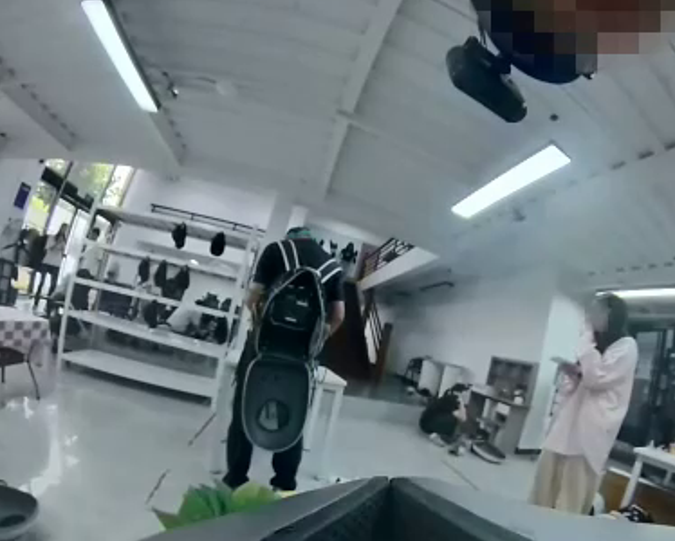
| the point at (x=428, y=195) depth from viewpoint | 3.1 m |
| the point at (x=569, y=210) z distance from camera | 2.3 m |
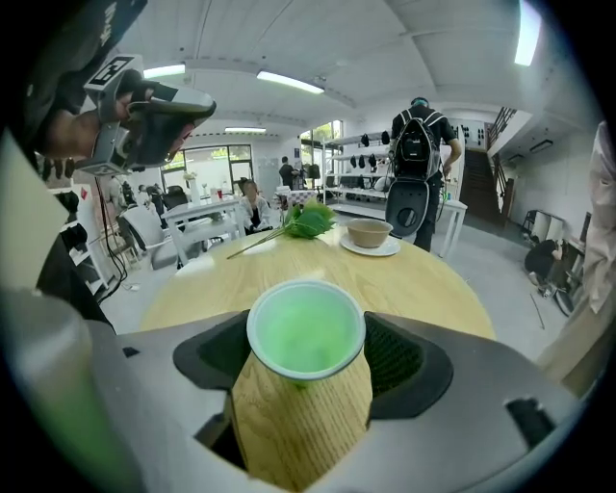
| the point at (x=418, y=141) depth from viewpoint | 0.8 m |
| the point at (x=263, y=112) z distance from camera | 3.0 m |
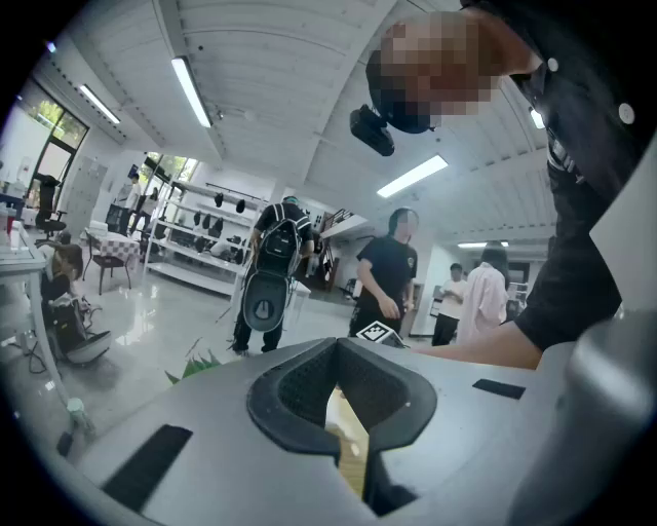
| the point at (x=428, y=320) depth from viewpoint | 3.4 m |
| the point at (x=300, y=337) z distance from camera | 2.1 m |
